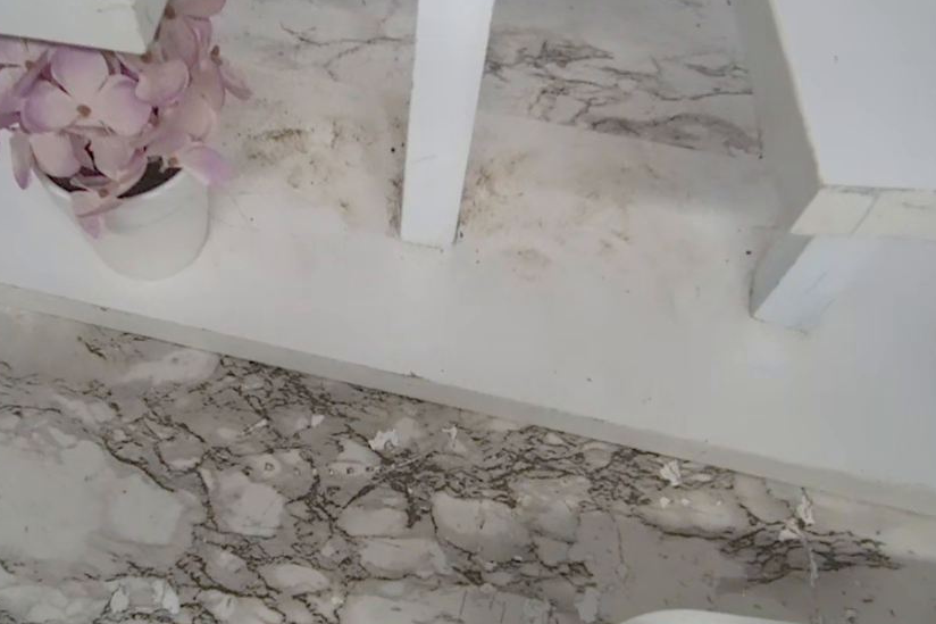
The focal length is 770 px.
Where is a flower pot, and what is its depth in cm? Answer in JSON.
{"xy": [155, 234], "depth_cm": 30.2}
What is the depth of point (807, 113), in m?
0.187
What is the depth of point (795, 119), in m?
0.189
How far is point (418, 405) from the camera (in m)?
0.331
